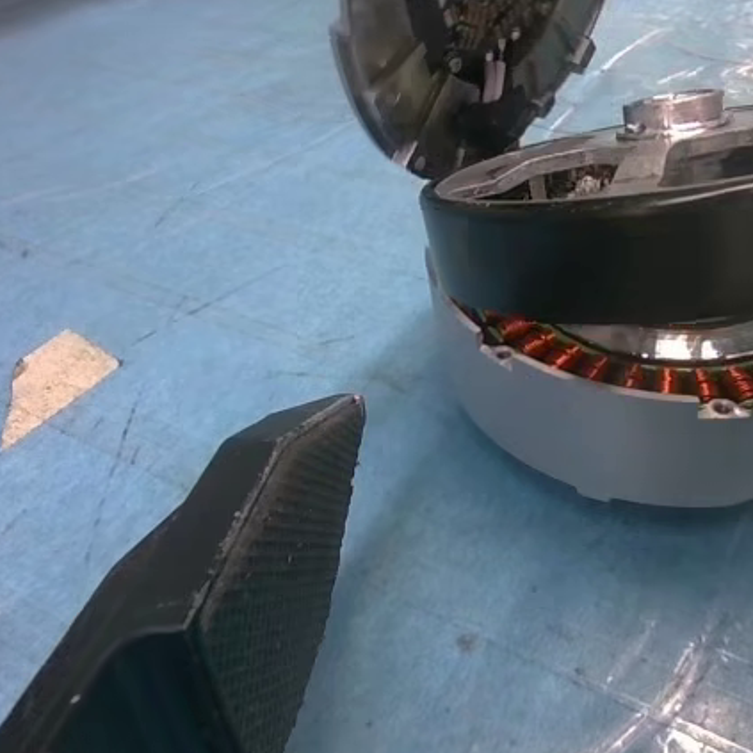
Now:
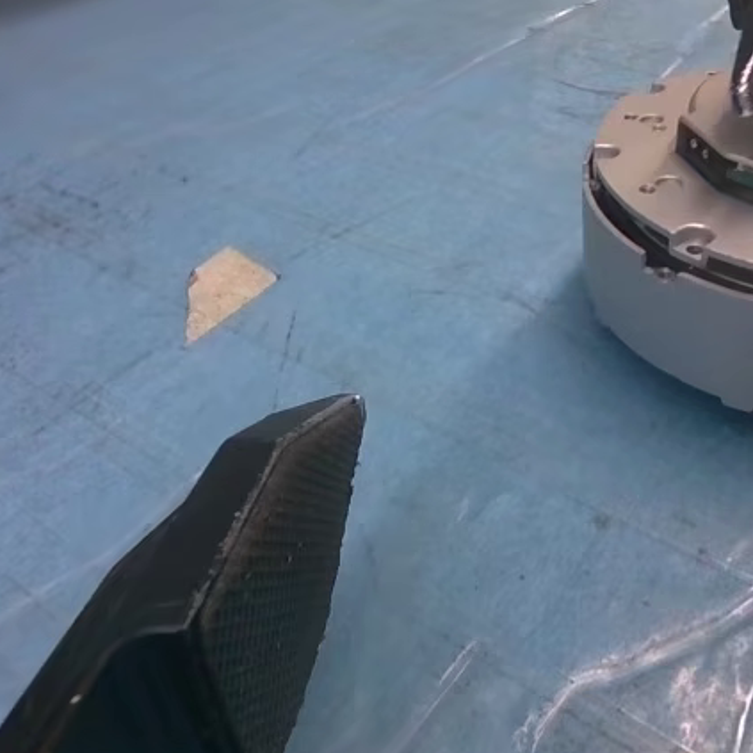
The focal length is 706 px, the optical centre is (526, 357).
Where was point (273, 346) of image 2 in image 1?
[105, 446]
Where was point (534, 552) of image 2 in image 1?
[388, 688]
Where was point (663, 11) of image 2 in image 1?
hidden
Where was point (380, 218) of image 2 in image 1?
[242, 290]
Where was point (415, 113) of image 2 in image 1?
[291, 172]
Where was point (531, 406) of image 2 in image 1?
[394, 505]
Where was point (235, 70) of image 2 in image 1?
[100, 129]
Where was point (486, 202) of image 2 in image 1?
[360, 268]
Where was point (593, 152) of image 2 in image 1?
moved
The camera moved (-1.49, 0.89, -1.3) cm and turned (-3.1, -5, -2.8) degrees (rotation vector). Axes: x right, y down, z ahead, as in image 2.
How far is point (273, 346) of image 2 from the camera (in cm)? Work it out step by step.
Same point in image 1: (105, 446)
Lens distortion: small
Corrected for the turn = (105, 446) rotated by (3.1, 5, 2.8) degrees = (184, 386)
Disparity in x = 184 - 273 = -89 px
Pixels from centre = 184 - 526 = -342 px
Depth = (focal length * move right - pixels from centre * move ahead) / disparity = (706 * (-1.49) - (-342) * (-1.3)) / (-89) = (-1051.94 - 444.6) / (-89) = -1496.54 / (-89) = 16.8 cm
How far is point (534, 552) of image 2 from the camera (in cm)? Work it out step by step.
Same point in image 1: (388, 688)
Lens distortion: small
Corrected for the turn = (388, 688) rotated by (3.1, 5, 2.8) degrees = (439, 633)
Disparity in x = 439 - 534 = -95 px
Pixels from centre = 439 - 526 = -87 px
Depth = (focal length * move right - pixels from centre * move ahead) / disparity = (706 * (-1.49) - (-87) * (-1.3)) / (-95) = (-1051.94 - 113.1) / (-95) = -1165.04 / (-95) = 12.3 cm
